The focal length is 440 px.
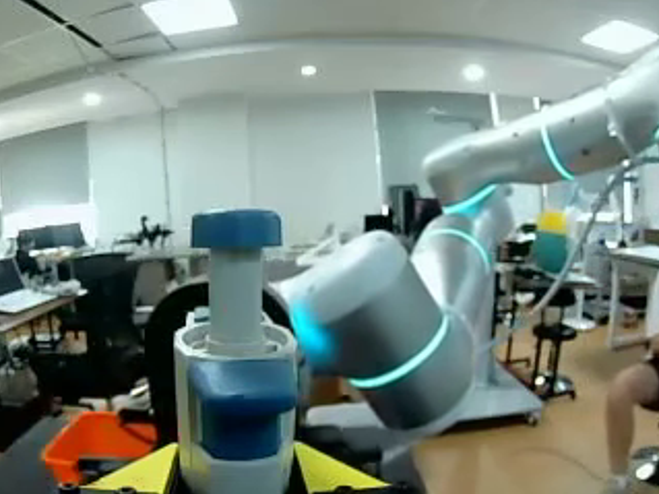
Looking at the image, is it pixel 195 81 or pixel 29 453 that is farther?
pixel 195 81

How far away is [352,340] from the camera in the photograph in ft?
1.143

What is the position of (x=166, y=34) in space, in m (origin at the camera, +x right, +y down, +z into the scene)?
(-1.225, -1.767, 3.091)

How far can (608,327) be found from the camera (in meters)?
3.587

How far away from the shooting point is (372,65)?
424.1cm

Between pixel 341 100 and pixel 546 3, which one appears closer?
pixel 546 3

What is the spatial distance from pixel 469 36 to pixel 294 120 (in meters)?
2.382

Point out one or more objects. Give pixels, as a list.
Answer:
- upright pipette [232, 389]

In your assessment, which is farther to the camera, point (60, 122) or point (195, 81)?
point (60, 122)

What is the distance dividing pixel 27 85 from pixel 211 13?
2123 mm

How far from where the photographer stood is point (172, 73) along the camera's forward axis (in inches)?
151.36

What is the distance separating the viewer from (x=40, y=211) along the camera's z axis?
4.916 meters

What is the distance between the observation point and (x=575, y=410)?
2.150m

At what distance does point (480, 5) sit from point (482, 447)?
302.5 cm

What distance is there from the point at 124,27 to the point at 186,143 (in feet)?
7.468

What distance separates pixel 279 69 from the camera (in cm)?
421.0

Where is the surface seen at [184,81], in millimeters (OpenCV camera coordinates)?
(-1431, -1763, 4189)

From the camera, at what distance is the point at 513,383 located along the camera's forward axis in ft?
7.704
